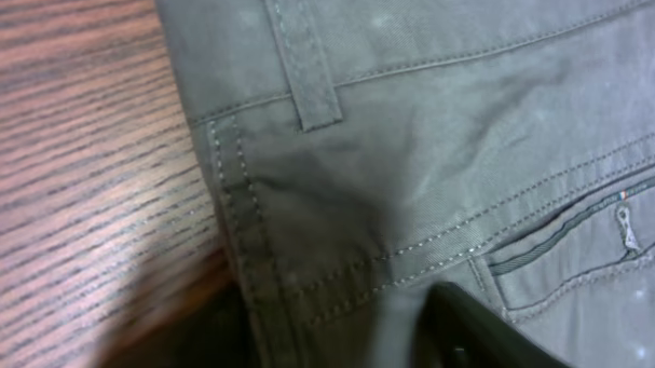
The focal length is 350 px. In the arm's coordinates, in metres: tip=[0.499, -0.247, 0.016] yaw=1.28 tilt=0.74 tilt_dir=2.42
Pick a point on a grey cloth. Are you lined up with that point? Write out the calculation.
Grey cloth: at (437, 120)
Going straight down, the gripper lands at: (339, 300)
Gap right in the image ≈ 0.022 m
Gap up in the image ≈ 0.049 m
Image right, in the arm's axes = (cos(yaw), sin(yaw)) = (cos(1.28), sin(1.28)) = (0.287, 0.958)
Image up, in the arm's axes = (-sin(yaw), cos(yaw)) = (-0.958, 0.287)
Move = gap right × image right + gap up × image up = 0.022 × (0.287, 0.958) + 0.049 × (-0.958, 0.287) = (-0.041, 0.035) m
Goal = tip + move = (0.499, -0.247) + (-0.041, 0.035) = (0.458, -0.212) m
Length of the move = √((-0.041)² + 0.035²) = 0.054 m
Lined up (within 0.02 m)? 0.054 ≥ 0.02, so no
